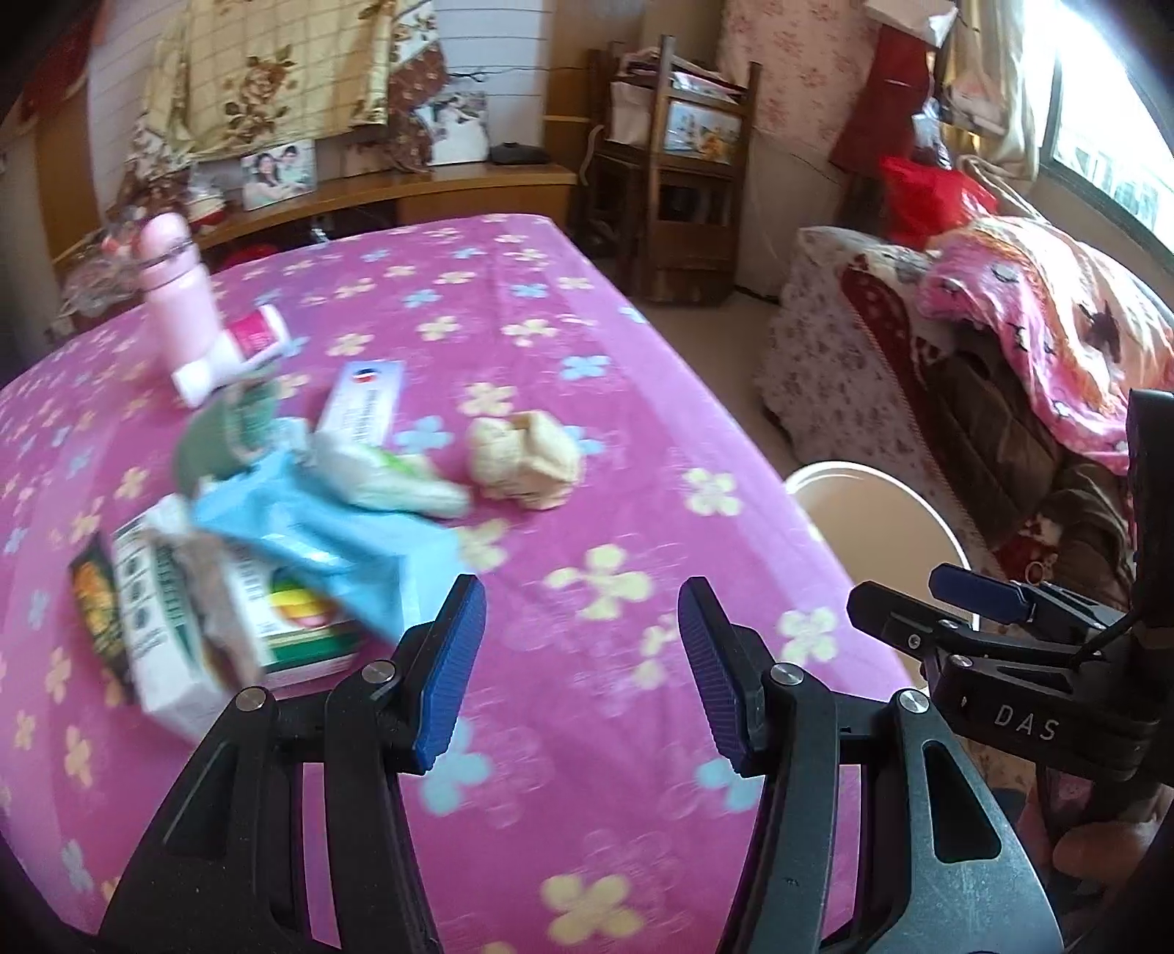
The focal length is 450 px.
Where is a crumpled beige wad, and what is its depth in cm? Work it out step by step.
Location: (525, 459)
Edges: (468, 463), (584, 458)
Size in pixels = √((584 - 468)² + (463 - 458)²) = 116 px
Real size ≈ 6.0 cm
Depth = focal length · real size / size in pixels = 450 · 6.0 / 116 = 23.3 cm
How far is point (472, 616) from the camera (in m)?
0.109
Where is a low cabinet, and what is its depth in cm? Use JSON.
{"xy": [441, 184], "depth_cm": 106.6}
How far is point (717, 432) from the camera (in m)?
0.311
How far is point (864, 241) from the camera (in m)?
0.644
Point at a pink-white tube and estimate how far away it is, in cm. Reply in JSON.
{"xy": [235, 353], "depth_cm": 28.5}
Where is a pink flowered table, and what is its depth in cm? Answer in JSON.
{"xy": [588, 412], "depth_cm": 31.1}
